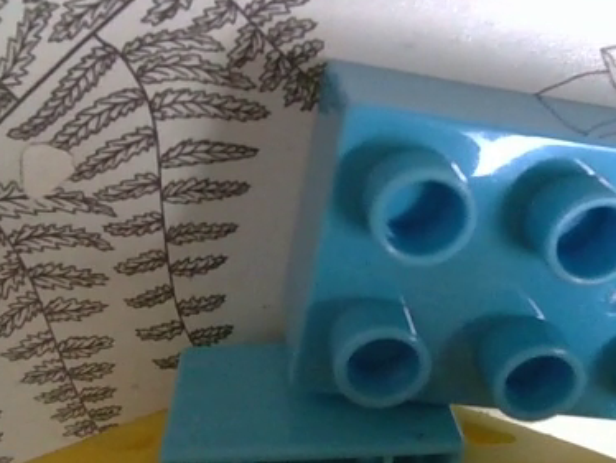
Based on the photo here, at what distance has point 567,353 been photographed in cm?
6.3

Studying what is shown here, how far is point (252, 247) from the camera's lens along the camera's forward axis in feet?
0.270

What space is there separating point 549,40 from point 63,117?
0.057 meters

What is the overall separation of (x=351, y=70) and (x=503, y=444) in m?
0.048

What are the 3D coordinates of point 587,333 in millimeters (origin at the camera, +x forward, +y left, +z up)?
(67, -29, -11)

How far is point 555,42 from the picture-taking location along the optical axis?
0.073 meters

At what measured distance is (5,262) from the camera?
0.266ft

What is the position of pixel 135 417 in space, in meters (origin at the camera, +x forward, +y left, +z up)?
(0.093, 0.025, -0.027)

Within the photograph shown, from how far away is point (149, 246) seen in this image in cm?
8.1

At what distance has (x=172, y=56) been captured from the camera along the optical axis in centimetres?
7.1

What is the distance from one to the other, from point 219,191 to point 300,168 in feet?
0.034

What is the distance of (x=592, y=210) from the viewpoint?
62mm

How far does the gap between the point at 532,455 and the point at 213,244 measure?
4.5 centimetres

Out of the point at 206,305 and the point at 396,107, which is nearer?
the point at 396,107

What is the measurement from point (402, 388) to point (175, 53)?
4.3 cm

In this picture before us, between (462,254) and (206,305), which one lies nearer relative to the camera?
(462,254)

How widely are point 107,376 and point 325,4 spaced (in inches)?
2.27

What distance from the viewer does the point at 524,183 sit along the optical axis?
0.197 feet

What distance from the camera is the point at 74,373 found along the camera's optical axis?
8.9cm

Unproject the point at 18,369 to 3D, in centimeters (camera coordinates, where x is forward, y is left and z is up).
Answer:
(8.8, 4.0, -1.9)
